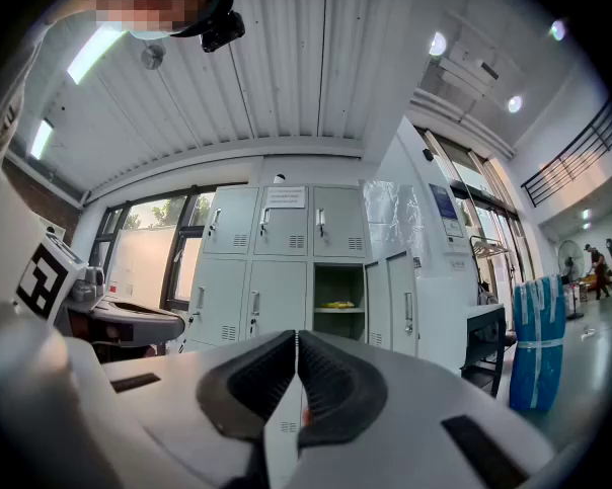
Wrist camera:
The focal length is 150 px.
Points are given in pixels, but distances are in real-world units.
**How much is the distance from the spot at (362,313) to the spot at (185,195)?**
2.42 meters

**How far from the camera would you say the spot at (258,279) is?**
0.67 meters

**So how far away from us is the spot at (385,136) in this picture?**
1.26 meters

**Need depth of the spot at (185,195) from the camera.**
1.73 meters

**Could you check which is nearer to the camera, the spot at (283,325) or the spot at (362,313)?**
the spot at (283,325)

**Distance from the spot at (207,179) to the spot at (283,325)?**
1.99 meters

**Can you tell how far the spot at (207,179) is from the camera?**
1.68 meters

